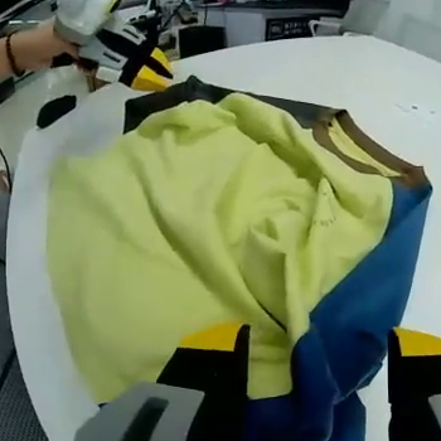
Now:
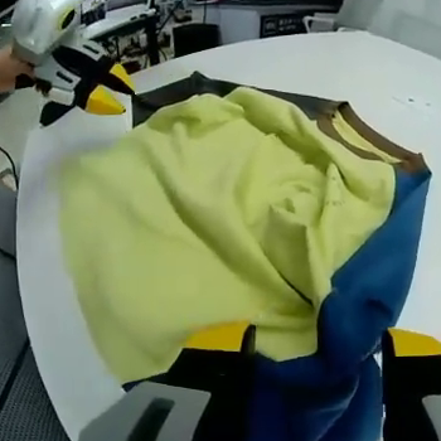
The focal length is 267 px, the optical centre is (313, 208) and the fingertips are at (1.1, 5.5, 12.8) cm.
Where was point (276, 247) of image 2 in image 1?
[255, 273]
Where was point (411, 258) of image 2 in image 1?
[407, 282]
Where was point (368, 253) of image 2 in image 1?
[359, 278]
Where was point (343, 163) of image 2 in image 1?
[336, 176]
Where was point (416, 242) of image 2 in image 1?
[413, 264]
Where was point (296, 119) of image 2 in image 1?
[289, 128]
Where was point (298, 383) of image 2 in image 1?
[271, 420]
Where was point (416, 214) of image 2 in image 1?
[414, 233]
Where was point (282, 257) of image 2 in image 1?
[261, 284]
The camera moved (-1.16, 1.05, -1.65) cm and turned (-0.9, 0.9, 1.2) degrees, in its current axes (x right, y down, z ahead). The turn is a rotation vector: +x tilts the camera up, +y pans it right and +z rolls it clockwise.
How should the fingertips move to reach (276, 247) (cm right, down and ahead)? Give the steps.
Same point in image 1: (255, 273)
Lens distortion: small
Without the rotation = (255, 273) rotated by (0.9, -0.9, -1.2) degrees = (252, 270)
Shift in x = 252 - 276 = -24 px
Pixels from centre = 252 - 313 = -61 px
Depth = (focal length * move right - pixels from centre * move ahead) / shift = (267 * (-1.16) - (-61) * (-1.65)) / (-24) = (-309.72 - 100.65) / (-24) = -410.37 / (-24) = 17.1 cm
Right of the camera = (x - centre x) * depth / focal length = (276 - 313) * 17.1 / 267 = -2.4 cm
Down from the camera = (y - centre y) * depth / focal length = (247 - 208) * 17.1 / 267 = 2.5 cm
From the fingertips = (right, down, depth) - fingertips = (-2.4, 2.5, 17.1) - (1.1, 5.5, 12.8) = (-3.5, -3.0, 4.3) cm
Between the fingers? no
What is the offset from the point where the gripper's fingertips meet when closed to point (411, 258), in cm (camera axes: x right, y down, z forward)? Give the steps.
Same point in image 1: (407, 282)
Lens distortion: too large to triangulate
Depth by eye: about 18.1 cm
Right of the camera: about 7.1 cm
Down from the camera: about 3.7 cm
From the fingertips = (right, down, depth) - fingertips = (7.1, 3.7, 18.1) - (1.1, 5.5, 12.8) = (6.0, -1.8, 5.3) cm
Between the fingers? no
